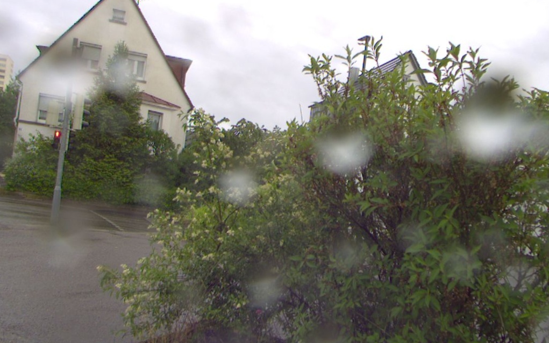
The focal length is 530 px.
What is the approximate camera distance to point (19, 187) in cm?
2362

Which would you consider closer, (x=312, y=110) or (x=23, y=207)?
(x=23, y=207)

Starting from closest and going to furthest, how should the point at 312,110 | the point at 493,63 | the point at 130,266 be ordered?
the point at 493,63 < the point at 130,266 < the point at 312,110

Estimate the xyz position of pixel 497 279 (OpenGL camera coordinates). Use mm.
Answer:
(851, -398, -1993)

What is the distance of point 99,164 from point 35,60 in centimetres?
658

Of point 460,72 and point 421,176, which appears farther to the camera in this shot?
point 421,176

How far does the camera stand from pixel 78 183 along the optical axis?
79.0ft

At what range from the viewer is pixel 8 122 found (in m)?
30.1

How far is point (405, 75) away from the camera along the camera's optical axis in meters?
2.53

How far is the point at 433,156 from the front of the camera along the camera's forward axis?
241 cm

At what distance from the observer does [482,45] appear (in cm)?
212

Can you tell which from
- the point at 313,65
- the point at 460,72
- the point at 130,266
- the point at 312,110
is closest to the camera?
the point at 460,72

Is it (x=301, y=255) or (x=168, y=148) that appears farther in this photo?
(x=168, y=148)

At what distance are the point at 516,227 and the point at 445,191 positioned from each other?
0.33 meters

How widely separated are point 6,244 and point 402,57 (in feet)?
25.9

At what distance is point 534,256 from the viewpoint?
2278mm

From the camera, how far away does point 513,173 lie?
200 cm

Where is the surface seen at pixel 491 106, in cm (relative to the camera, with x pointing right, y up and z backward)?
(87, 25, -211)

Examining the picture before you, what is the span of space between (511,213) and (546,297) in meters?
0.48

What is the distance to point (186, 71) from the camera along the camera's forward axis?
29.5m

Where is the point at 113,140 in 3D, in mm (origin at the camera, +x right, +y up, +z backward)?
(-7441, 1395, -24810)

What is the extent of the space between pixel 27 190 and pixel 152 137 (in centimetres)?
594

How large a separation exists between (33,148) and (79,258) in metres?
20.8
